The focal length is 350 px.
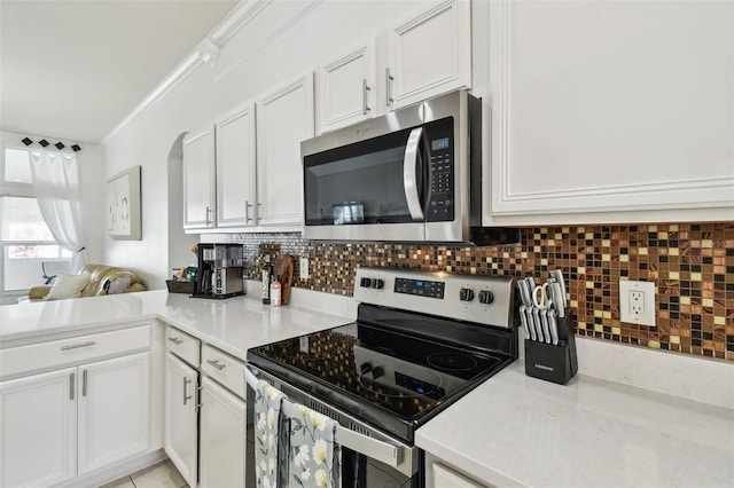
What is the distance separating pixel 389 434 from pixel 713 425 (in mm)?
689

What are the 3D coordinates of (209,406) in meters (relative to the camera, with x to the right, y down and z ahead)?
(-0.68, 0.70, 1.53)

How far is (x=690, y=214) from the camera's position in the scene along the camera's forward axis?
0.69 m

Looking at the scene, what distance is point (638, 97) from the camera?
0.73m

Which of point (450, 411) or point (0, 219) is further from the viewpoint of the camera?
point (0, 219)

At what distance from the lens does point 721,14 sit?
2.11 ft

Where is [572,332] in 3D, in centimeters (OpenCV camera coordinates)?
(59, 25, 101)

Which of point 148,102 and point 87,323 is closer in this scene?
point 87,323

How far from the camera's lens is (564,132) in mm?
832

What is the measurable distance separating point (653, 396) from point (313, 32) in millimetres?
1920

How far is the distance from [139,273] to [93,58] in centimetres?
221

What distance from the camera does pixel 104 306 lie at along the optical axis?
83.7 inches

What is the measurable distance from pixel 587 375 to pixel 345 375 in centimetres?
70

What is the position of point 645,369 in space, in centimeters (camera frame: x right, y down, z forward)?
(73, 33, 93)

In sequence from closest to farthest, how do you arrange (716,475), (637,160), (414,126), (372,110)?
(716,475), (637,160), (414,126), (372,110)

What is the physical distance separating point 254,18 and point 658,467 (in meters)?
2.68

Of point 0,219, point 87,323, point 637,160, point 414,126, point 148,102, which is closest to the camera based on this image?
point 637,160

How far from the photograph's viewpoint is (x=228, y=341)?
1401 millimetres

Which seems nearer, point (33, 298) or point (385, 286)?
point (385, 286)

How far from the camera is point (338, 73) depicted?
142 centimetres

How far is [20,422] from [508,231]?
2.26m

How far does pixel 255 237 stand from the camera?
7.98ft

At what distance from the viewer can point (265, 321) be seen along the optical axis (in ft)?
5.65
